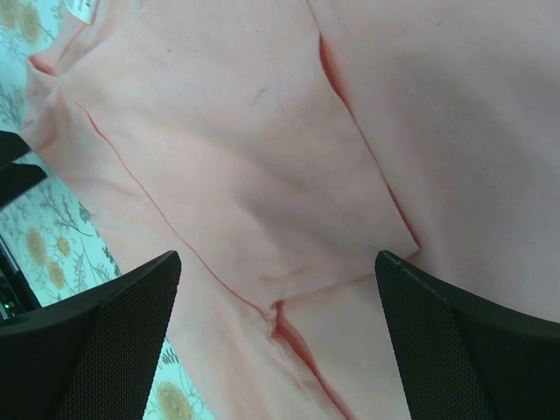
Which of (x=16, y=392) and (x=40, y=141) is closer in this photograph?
(x=16, y=392)

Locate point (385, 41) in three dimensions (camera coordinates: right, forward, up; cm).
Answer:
(4.3, 14.0, 7.1)

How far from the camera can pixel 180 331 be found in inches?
9.62

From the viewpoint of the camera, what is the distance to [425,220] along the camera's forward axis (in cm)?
14.4

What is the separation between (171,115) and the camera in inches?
8.28

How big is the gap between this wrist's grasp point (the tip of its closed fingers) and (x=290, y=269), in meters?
0.038

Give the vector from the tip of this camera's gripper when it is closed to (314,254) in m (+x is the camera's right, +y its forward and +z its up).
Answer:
(0.019, 0.026, -0.001)

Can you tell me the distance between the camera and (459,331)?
0.079 metres

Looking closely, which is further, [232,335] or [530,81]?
[232,335]

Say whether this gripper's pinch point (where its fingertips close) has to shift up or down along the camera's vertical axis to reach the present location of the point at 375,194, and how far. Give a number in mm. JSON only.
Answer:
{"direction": "up", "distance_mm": 28}

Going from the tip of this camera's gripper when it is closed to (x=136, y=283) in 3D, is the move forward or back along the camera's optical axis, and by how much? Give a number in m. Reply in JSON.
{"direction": "back", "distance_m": 0.045}

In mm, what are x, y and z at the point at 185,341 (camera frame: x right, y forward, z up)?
(-68, 244, -91)

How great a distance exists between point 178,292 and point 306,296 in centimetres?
10.1

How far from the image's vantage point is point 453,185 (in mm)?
136

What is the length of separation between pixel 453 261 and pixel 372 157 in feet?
0.181

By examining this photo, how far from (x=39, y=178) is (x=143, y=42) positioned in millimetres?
141

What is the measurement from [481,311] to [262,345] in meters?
0.148

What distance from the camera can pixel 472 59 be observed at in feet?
0.412

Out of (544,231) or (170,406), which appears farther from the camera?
(170,406)

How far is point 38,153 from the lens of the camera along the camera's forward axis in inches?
12.01

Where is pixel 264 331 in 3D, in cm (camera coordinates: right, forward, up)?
(-0.9, 20.3, -6.9)

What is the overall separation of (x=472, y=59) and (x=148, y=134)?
0.186m

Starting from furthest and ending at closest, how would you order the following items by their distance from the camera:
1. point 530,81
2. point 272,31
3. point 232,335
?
point 232,335
point 272,31
point 530,81

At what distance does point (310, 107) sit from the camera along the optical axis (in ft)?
0.532

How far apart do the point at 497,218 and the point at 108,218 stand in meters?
0.256

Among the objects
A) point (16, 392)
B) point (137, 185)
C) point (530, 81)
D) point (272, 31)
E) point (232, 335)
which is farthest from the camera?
point (137, 185)

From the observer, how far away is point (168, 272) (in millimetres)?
132
